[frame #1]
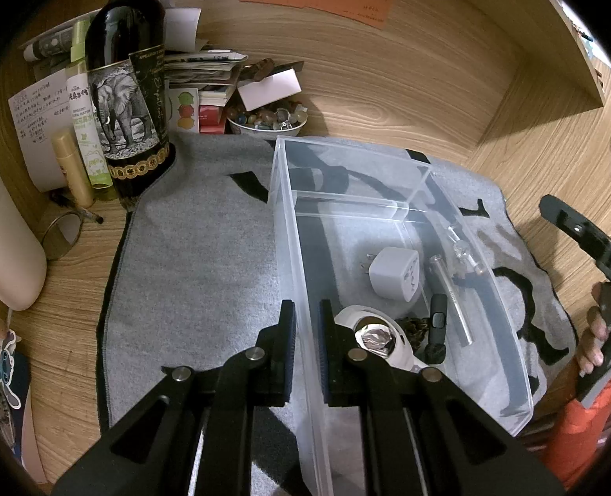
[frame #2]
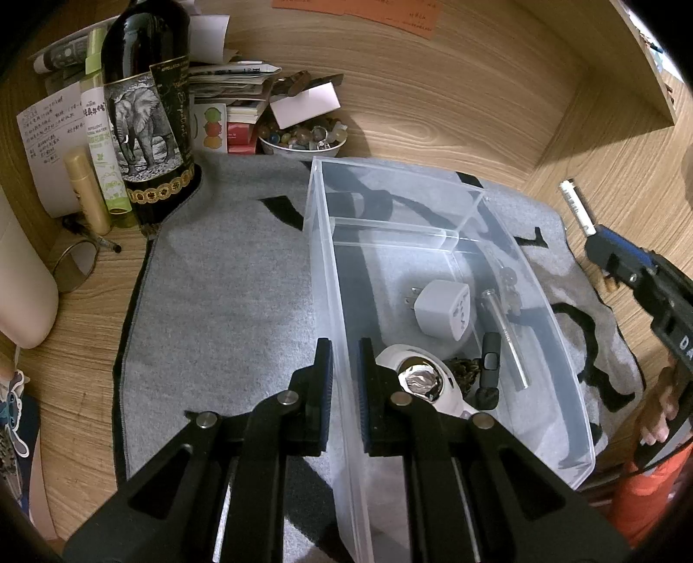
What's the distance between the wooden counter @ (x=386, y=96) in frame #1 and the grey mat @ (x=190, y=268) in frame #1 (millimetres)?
about 388 mm
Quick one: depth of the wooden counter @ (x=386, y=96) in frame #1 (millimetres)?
about 332 mm
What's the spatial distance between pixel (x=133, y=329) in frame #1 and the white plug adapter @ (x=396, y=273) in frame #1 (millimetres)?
about 201 mm
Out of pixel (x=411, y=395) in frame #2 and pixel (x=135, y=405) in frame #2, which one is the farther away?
pixel (x=135, y=405) in frame #2
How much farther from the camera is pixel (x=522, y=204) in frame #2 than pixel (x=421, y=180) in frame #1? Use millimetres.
143 mm
